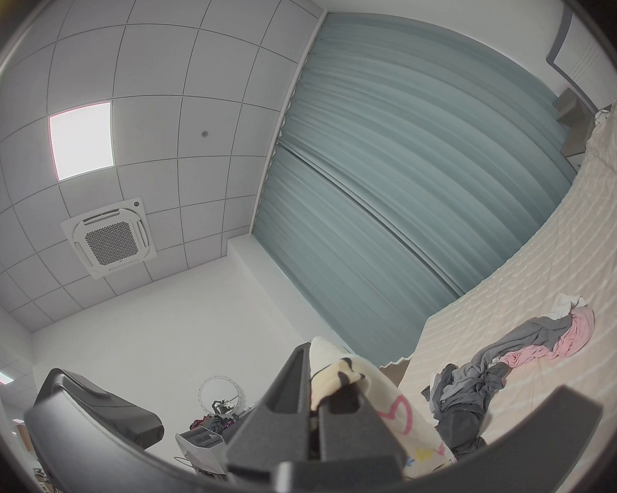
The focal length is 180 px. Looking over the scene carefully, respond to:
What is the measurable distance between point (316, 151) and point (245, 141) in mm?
850

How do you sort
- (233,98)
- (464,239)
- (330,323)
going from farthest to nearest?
(330,323)
(233,98)
(464,239)

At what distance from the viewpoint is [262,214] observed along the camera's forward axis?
8.950 ft

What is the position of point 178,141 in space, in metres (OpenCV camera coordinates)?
(-1.239, -1.004, 1.334)

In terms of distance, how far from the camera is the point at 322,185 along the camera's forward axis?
1.836m

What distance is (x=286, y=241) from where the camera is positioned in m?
2.510

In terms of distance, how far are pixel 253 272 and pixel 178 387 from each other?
1.805 metres

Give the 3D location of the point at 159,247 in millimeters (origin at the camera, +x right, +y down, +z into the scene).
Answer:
(-1941, 2, 1926)

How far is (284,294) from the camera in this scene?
8.166 ft

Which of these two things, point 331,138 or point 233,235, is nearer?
point 331,138

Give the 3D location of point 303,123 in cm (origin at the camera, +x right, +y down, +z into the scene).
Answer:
(-4.9, -135.4, 175.9)

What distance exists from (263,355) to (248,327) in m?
0.442

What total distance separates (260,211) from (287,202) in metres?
0.687

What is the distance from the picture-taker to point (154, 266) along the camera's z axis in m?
2.031

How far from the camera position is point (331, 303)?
2251 mm

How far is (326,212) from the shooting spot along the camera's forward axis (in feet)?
6.238

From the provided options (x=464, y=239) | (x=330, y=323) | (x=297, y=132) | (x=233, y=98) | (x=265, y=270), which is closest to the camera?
(x=464, y=239)

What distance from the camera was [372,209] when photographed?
1540 millimetres

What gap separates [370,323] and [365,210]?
50.02 inches

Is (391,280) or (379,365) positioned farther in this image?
(379,365)

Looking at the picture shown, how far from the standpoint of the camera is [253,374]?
6.153 feet

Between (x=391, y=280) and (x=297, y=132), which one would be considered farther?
(x=297, y=132)

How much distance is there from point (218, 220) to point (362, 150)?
81.69 inches
